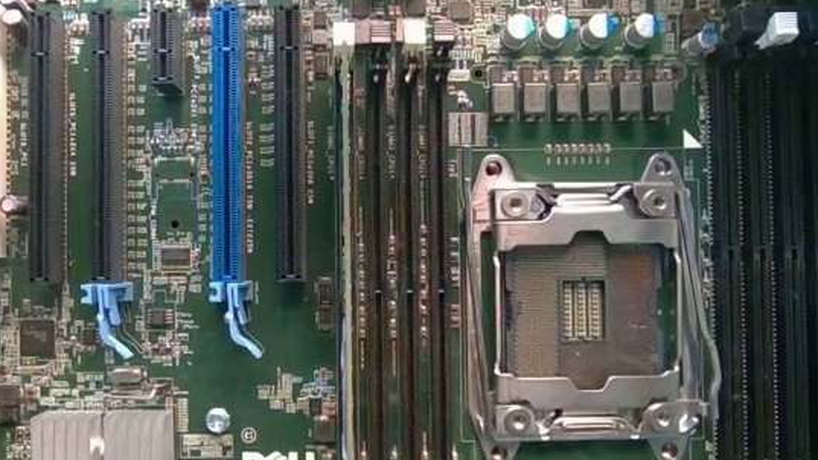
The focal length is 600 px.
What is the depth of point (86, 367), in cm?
20.4
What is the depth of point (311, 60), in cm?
20.5
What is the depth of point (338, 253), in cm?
20.3
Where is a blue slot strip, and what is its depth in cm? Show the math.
Pixel: (232, 290)
Opposite edges: (215, 7), (237, 343)
Size in the image = √((237 − 215)² + (343 − 7)²) = 337 px
Real size ≈ 11.0 cm
Depth = focal length × real size / size in the image = 600 × 11.0 / 337 = 19.6 cm
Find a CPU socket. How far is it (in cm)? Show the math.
Pixel: (581, 331)
Opposite edges: (582, 184), (585, 441)
Size in the image = √((585 − 582)² + (441 − 184)²) = 257 px
Real size ≈ 8.5 cm
Depth = focal length × real size / size in the image = 600 × 8.5 / 257 = 19.8 cm
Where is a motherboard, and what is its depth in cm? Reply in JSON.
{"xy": [293, 194], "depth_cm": 19.5}
